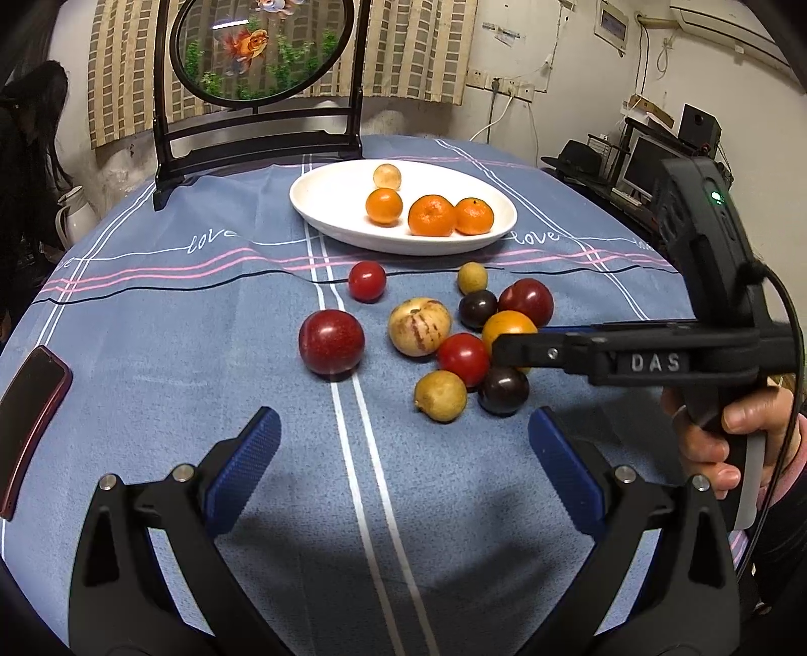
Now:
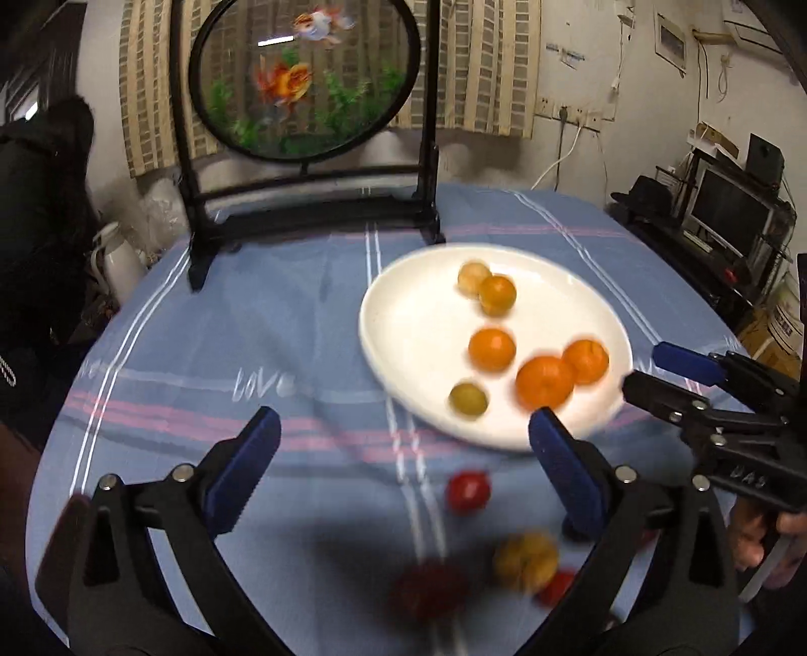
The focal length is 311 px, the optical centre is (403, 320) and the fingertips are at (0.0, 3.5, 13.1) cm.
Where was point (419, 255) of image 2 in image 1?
[342, 163]
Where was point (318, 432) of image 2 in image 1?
[251, 254]
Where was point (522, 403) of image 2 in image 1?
[410, 231]
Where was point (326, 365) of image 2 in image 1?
[262, 227]
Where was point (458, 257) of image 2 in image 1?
[373, 165]
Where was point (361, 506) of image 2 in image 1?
[281, 294]
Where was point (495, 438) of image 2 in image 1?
[387, 245]
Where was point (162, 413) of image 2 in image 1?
[126, 273]
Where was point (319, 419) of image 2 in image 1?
[253, 249]
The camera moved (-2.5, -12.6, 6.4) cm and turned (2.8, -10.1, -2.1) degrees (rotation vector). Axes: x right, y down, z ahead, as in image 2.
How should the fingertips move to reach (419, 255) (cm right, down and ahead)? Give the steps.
Same point in image 1: (342, 163)
Lens distortion: too large to triangulate
Estimated depth ≈ 33.4 cm
Right of the camera = (x − centre x) × depth / focal length = (419 − 403) × 33.4 / 311 = 1.7 cm
Down from the camera = (y − centre y) × depth / focal length = (255 − 320) × 33.4 / 311 = -7.0 cm
Offset = (right, down, depth) − fingertips = (1.7, -7.0, 33.4) − (0.0, 3.5, 13.1) = (1.7, -10.5, 20.3) cm
Between the fingers? no
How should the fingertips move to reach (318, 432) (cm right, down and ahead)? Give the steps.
Same point in image 1: (251, 254)
Lens distortion: too large to triangulate
Estimated depth ≈ 19.9 cm
Right of the camera ≈ -5.9 cm
Down from the camera ≈ 7.7 cm
Offset = (right, down, depth) − fingertips = (-5.9, 7.7, 19.9) − (0.0, 3.5, 13.1) = (-5.9, 4.2, 6.8) cm
Between the fingers? no
